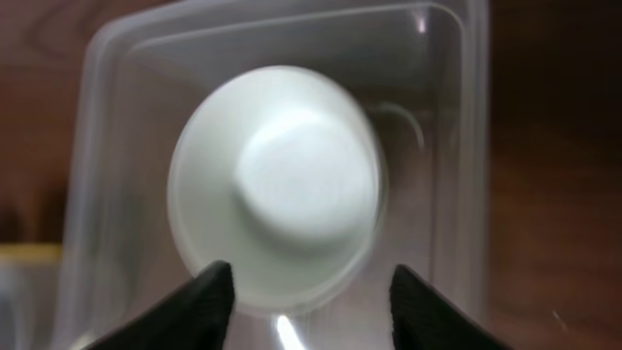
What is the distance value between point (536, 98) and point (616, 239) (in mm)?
86

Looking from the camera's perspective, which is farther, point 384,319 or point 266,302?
point 384,319

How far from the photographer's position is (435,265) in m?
0.196

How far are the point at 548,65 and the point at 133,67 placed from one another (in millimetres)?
329

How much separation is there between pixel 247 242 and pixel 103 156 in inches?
8.84

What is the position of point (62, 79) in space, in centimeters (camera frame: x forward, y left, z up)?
(33.5, 26.3, 10.1)

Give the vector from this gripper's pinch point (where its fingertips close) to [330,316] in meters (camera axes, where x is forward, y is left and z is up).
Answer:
(0.122, -0.016, -0.064)

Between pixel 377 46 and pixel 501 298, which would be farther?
pixel 377 46

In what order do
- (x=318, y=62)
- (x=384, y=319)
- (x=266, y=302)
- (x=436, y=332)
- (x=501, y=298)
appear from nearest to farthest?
1. (x=436, y=332)
2. (x=266, y=302)
3. (x=501, y=298)
4. (x=384, y=319)
5. (x=318, y=62)

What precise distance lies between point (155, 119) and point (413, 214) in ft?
0.768

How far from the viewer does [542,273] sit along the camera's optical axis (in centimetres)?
17.6

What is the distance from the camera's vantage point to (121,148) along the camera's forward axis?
11.74 inches

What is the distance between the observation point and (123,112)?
11.80 inches

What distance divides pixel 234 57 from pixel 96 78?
0.545 feet

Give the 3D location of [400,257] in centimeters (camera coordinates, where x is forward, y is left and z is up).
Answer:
(20.1, -5.9, -5.3)

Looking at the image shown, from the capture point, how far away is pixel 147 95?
11.41 inches

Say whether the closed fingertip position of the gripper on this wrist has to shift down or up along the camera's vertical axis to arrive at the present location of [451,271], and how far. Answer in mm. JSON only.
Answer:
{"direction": "down", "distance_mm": 25}

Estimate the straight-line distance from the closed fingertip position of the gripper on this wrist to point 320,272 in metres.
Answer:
0.056

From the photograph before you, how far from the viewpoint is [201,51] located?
26.7 cm

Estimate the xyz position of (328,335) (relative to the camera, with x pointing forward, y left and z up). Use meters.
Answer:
(0.217, -0.014, -0.112)

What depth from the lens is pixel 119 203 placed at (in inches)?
11.64

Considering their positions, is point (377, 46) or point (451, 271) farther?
point (377, 46)

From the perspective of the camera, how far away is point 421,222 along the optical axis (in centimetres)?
19.9

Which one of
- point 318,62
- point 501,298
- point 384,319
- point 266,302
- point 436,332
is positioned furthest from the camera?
point 318,62

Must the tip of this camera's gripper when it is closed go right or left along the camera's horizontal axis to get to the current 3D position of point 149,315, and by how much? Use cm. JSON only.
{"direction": "left", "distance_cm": 3.5}

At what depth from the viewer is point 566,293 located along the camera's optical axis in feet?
0.564

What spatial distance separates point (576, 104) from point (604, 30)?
1.65 inches
